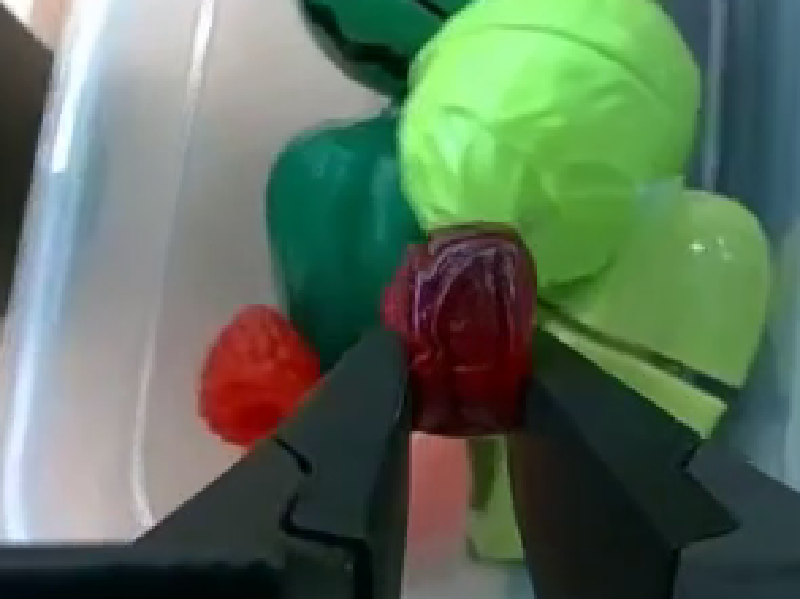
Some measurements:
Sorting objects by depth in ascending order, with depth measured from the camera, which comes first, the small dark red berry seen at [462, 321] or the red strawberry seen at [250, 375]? the small dark red berry
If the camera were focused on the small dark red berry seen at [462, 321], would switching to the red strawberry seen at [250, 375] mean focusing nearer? no
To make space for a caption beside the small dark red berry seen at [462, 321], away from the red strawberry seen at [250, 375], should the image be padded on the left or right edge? right
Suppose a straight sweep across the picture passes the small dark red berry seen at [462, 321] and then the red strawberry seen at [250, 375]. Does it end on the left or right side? left
